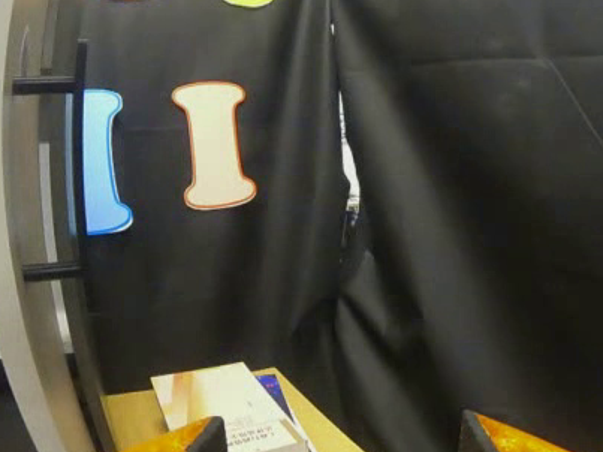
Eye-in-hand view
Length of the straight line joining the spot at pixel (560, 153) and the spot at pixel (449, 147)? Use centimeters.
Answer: About 23.4 cm.
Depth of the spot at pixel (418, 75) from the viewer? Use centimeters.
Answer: About 88.4 cm.
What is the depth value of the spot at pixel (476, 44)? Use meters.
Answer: About 0.754 m.
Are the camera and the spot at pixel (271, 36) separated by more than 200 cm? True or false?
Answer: False.
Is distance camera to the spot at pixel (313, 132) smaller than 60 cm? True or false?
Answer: False.
